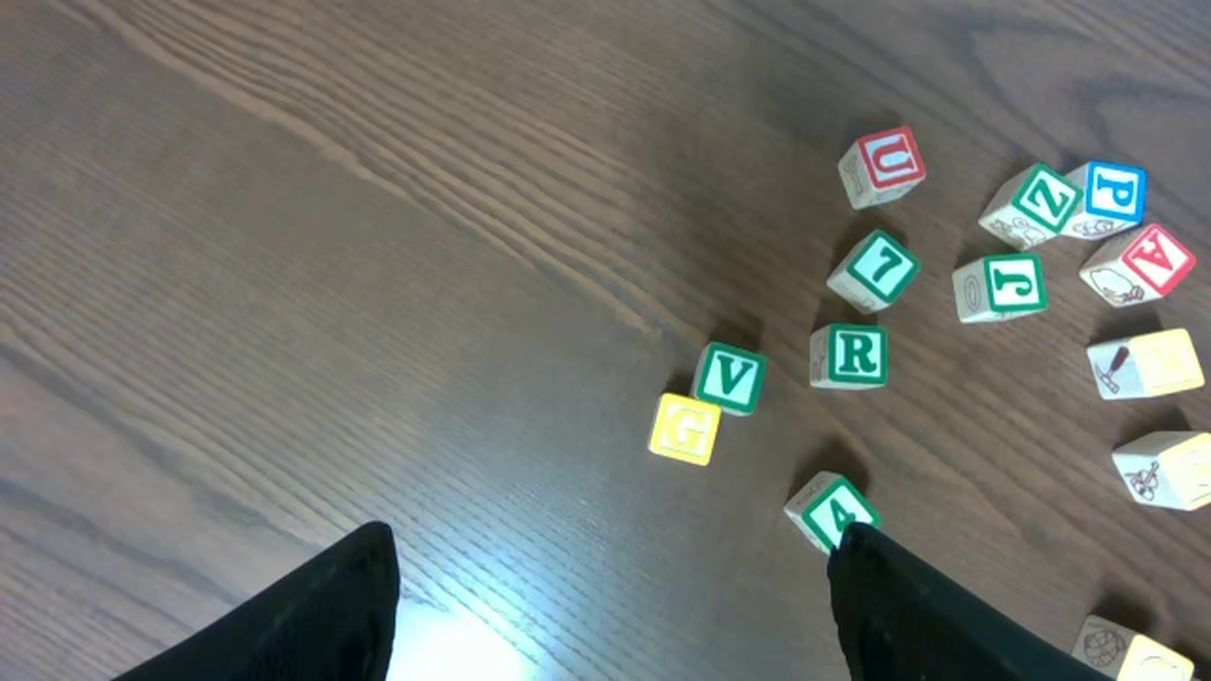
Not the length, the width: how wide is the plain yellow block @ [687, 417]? 0.030 m
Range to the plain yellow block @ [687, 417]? 0.304 m
